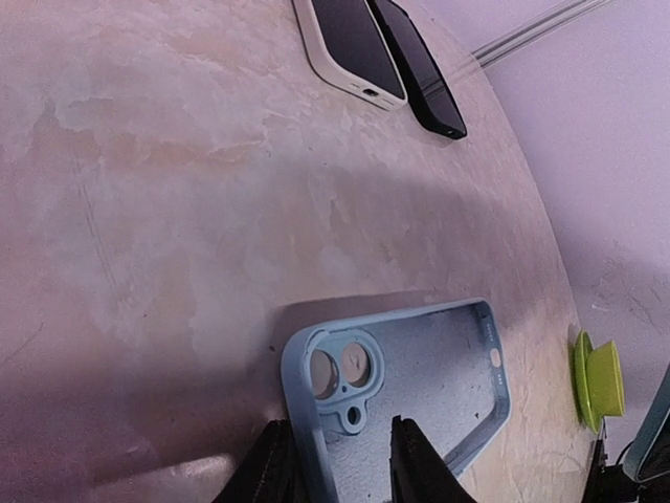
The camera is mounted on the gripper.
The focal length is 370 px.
> How far does the camera sit from the surface at (270, 302)?
[A] 5.6 cm
[B] 2.8 cm
[C] 1.4 cm
[D] 11.3 cm
D
> How far does the camera sit from the surface at (51, 261)?
[A] 6.9 cm
[B] 11.5 cm
A
> How far does the camera sit from the surface at (588, 204)?
[A] 82.0 cm
[B] 56.2 cm
B
